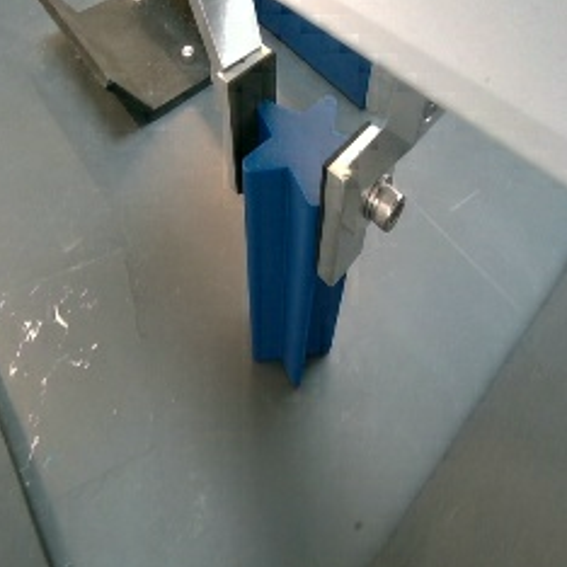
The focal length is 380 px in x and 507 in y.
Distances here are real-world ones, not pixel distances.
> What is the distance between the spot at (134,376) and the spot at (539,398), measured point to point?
~19.9 centimeters
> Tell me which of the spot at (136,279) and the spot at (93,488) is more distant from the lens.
the spot at (136,279)
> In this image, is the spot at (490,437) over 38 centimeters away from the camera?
nope
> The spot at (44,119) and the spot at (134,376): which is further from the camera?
the spot at (44,119)
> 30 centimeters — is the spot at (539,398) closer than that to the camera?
yep
